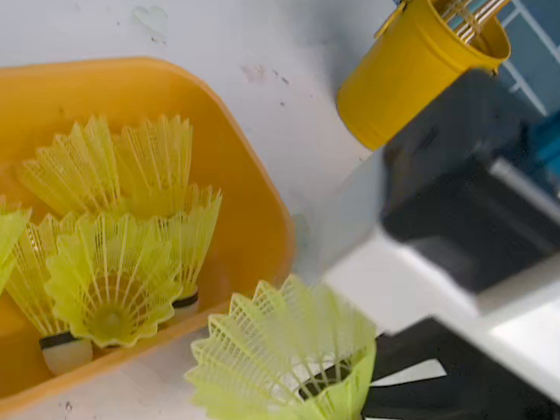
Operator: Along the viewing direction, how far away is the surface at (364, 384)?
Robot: 0.182 m
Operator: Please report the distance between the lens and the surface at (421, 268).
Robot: 0.108 m
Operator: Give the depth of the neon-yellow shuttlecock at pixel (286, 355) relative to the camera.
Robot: 0.192 m
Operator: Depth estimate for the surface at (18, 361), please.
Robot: 0.251 m
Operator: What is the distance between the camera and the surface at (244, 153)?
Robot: 0.341 m
